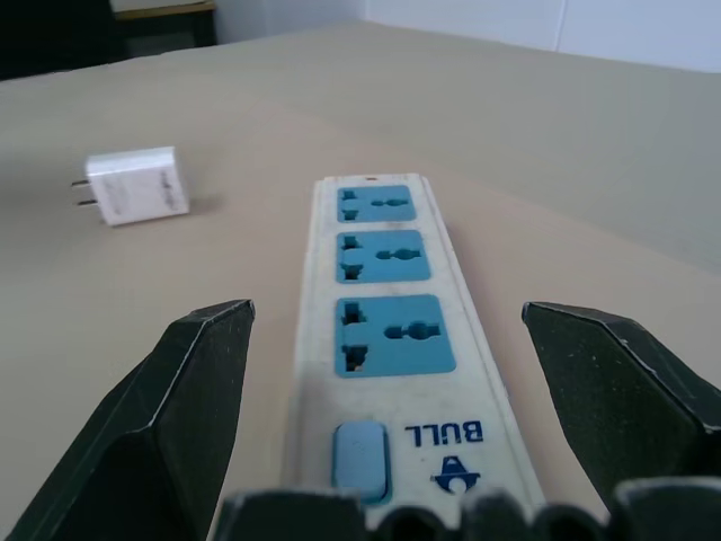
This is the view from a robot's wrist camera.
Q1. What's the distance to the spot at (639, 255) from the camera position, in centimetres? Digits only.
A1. 22.1

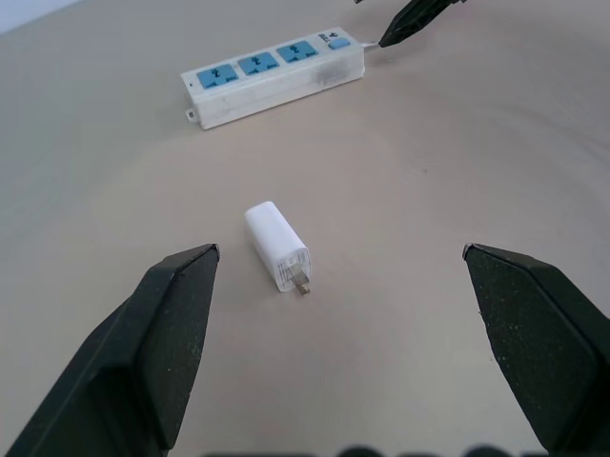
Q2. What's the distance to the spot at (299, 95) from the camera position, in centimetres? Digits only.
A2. 35.5

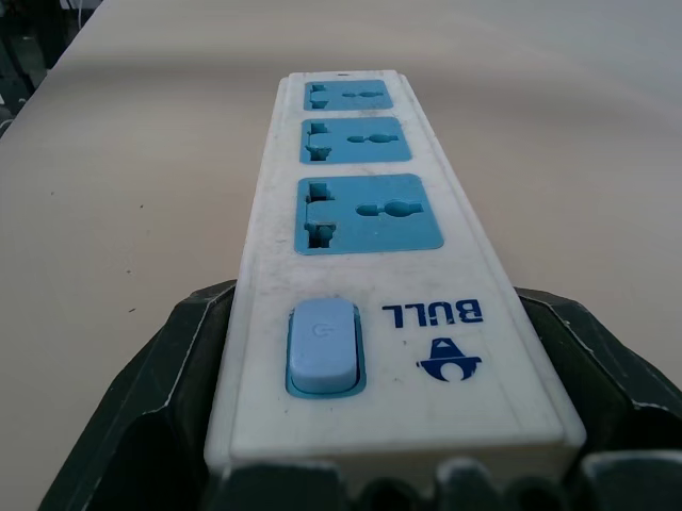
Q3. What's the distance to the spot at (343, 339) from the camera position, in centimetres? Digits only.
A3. 6.8

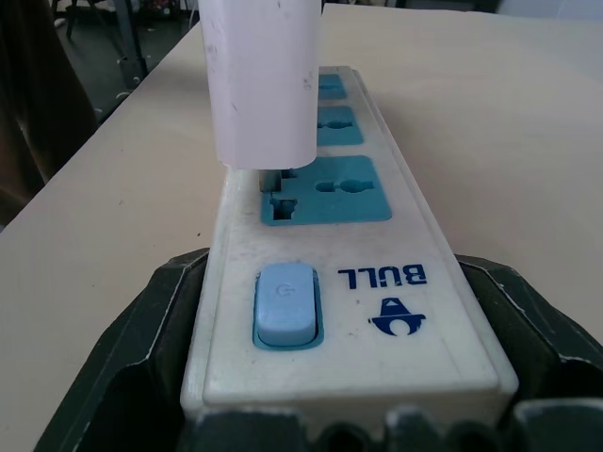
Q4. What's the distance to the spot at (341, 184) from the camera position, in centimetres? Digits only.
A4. 10.2

